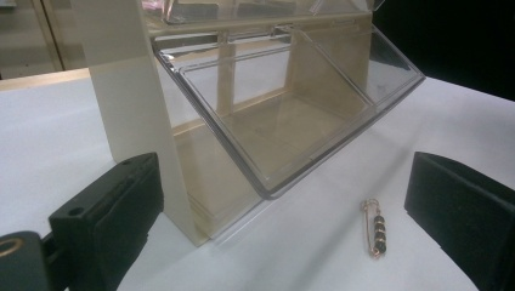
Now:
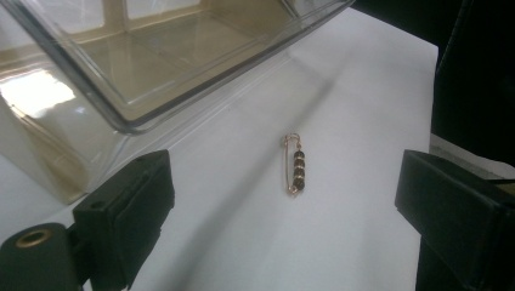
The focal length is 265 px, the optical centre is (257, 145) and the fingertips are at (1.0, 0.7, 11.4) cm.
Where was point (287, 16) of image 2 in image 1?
[363, 103]
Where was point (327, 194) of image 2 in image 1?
[410, 259]
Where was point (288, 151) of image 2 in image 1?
[368, 216]
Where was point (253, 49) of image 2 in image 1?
[340, 134]
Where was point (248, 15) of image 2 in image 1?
[325, 94]
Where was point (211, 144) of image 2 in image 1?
[299, 206]
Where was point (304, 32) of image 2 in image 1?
[379, 115]
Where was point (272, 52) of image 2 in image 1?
[355, 135]
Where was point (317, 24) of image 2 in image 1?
[390, 107]
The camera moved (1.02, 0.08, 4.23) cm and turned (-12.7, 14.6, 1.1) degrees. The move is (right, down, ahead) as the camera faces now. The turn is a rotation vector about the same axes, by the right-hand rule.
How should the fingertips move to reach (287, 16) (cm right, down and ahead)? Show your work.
Match in image 1: (363, 103)
Lens distortion: small
Corrected for the turn = (363, 103) rotated by (12.7, -14.6, -1.1) degrees = (293, 43)
Parallax in y = 43 − 16 = 27 px
Pixels from centre = 43 − 145 = -102 px
Depth = (focal length × move down − pixels from centre × move ahead) / parallax = (265 × 0.08 − (-102) × 4.23) / 27 = (21.2 − (-431.46)) / 27 = 452.66 / 27 = 16.8 cm
Right of the camera = (x − centre x) × depth / focal length = (287 − 257) × 16.8 / 265 = 1.9 cm
Down from the camera = (y − centre y) × depth / focal length = (16 − 145) × 16.8 / 265 = -8.2 cm
Offset = (right, down, depth) − fingertips = (1.9, -8.2, 16.8) − (1.0, 0.7, 11.4) = (0.9, -8.9, 5.4) cm
Would the fingertips close on that exact spot? no
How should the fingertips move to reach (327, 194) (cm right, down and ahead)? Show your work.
Match in image 1: (410, 259)
Lens distortion: small
Corrected for the turn = (410, 259) rotated by (12.7, -14.6, -1.1) degrees = (325, 185)
Parallax in y = 185 − 194 = -9 px, too small to triangulate
Depth ≈ 17.9 cm
Right of the camera = (x − centre x) × depth / focal length = (327 − 257) × 17.9 / 265 = 4.7 cm
Down from the camera = (y − centre y) × depth / focal length = (194 − 145) × 17.9 / 265 = 3.3 cm
Offset = (right, down, depth) − fingertips = (4.7, 3.3, 17.9) − (1.0, 0.7, 11.4) = (3.7, 2.6, 6.5) cm
Would the fingertips close on that exact spot? no
